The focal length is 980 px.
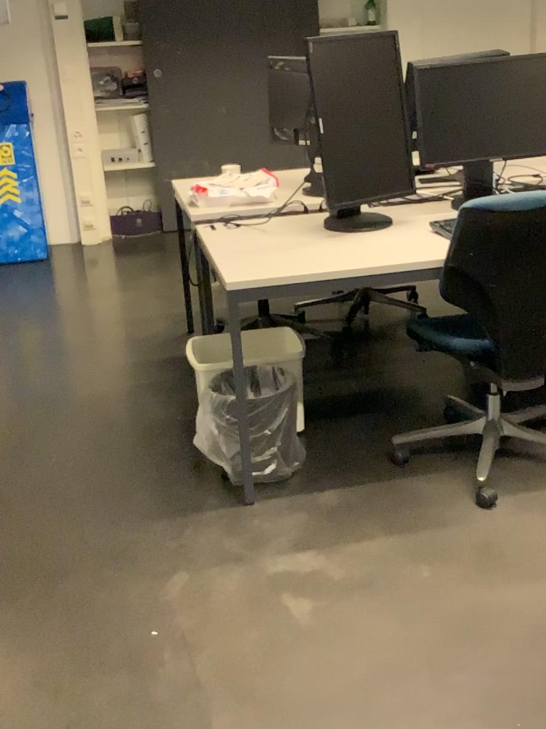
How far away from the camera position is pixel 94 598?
8.79ft

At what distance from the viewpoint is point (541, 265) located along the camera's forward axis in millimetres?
2874

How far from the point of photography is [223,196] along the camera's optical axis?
3.85 m

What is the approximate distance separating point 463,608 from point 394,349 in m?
1.88

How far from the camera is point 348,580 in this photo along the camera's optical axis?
2.68 meters

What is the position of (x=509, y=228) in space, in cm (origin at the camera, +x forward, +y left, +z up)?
(281, -69, 39)

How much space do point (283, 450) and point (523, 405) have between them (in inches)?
38.7

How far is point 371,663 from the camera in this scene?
234 cm

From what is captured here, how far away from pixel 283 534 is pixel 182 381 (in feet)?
4.35

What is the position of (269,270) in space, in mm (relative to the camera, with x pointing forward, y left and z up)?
(2965, 9, 283)

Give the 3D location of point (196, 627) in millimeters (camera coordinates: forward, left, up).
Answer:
(2533, 192, -658)

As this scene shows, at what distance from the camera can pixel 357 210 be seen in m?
3.46

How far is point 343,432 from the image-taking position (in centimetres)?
355

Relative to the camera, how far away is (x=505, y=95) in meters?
3.43

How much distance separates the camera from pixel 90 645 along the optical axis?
250 centimetres
